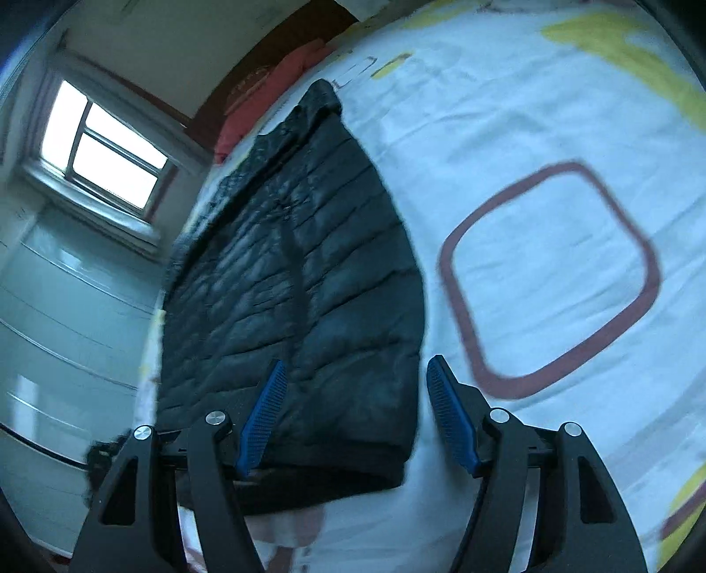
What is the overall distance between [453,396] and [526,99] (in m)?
0.207

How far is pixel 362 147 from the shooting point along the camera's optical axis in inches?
8.96

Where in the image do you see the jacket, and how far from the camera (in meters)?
(309, 265), 0.190 meters

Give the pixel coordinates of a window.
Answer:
[106,146]

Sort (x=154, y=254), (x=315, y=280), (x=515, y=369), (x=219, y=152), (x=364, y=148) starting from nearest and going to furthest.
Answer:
(x=515, y=369) → (x=315, y=280) → (x=364, y=148) → (x=219, y=152) → (x=154, y=254)

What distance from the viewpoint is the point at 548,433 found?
0.203 feet

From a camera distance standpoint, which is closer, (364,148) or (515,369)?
(515,369)

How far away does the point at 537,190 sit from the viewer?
11.2 centimetres

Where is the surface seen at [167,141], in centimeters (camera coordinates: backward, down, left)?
(-128.8, -107.7, 131.2)

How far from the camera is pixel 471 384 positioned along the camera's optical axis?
0.104 metres

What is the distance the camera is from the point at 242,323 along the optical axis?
0.217 m

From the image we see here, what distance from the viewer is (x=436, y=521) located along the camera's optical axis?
0.264ft

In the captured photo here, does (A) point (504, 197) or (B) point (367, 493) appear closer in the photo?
(B) point (367, 493)

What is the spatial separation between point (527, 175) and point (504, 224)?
0.037 meters

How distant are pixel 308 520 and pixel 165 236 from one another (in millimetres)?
2688

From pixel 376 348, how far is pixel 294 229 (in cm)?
14.5

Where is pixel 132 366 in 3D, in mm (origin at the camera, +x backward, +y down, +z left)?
(-1518, 535, 1749)

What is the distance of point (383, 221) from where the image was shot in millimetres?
165

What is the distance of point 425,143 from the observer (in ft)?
0.598
